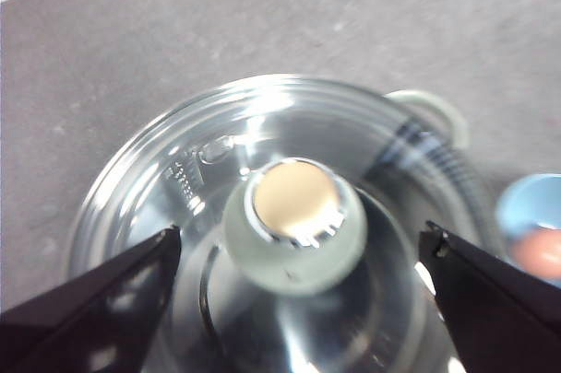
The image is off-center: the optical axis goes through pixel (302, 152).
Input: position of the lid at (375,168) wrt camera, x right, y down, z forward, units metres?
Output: (0.054, 0.011, 0.307)
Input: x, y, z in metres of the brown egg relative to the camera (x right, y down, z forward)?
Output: (0.203, 0.082, 0.342)
